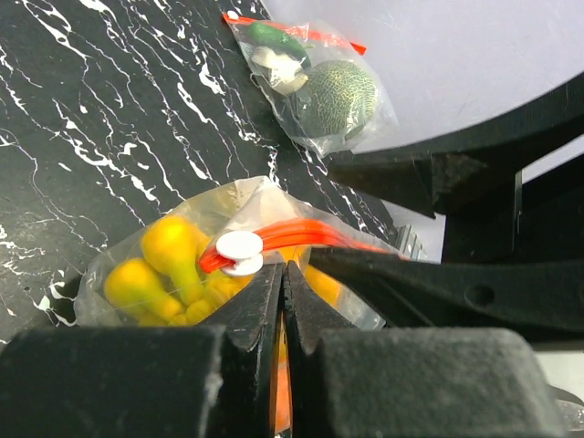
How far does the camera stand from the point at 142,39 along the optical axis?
0.380 m

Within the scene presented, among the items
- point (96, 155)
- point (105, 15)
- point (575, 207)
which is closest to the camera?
point (575, 207)

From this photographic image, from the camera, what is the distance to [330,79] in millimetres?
490

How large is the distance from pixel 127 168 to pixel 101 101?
6.5 cm

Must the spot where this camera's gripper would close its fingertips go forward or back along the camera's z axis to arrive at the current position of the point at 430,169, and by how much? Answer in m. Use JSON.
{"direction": "forward", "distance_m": 0.026}

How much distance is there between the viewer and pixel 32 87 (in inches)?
11.11

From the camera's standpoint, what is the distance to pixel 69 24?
321mm

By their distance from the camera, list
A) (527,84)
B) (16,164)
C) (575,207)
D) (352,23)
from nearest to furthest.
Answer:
1. (575,207)
2. (16,164)
3. (527,84)
4. (352,23)

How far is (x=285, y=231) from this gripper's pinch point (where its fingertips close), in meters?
0.015

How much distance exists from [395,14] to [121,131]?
483 millimetres

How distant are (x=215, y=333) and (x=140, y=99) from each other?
1.223 ft

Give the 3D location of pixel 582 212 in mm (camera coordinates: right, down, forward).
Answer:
(117, -4, 139)

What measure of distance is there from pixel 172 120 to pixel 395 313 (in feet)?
1.038

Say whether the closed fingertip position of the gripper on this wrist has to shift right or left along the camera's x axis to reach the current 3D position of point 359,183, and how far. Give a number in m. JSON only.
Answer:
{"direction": "right", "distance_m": 0.043}

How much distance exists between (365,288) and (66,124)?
279 millimetres

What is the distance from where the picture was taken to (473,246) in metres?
0.182

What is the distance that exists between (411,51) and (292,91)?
0.243 m

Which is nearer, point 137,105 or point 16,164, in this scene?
point 16,164

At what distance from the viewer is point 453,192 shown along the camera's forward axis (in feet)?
0.618

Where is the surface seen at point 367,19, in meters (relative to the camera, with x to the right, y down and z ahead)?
(0.137, -0.339, 0.595)

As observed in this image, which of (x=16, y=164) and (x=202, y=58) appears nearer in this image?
(x=16, y=164)

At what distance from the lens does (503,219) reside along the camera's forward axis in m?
0.169

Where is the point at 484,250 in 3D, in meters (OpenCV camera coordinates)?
(0.097, 0.014, 0.173)

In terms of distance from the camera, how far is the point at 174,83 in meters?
0.397

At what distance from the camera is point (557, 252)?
139mm

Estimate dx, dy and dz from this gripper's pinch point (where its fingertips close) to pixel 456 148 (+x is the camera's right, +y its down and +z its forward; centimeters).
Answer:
(8.0, -5.2, 1.3)

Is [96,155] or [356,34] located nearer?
[96,155]
